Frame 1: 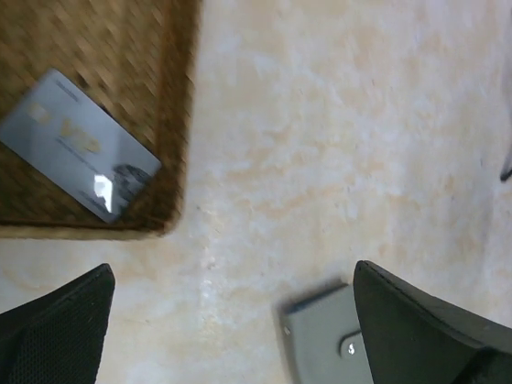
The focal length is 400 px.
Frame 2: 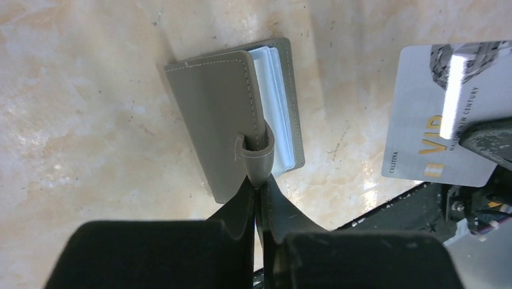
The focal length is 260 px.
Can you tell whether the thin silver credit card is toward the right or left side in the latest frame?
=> Right
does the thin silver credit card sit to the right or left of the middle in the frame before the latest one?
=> Left
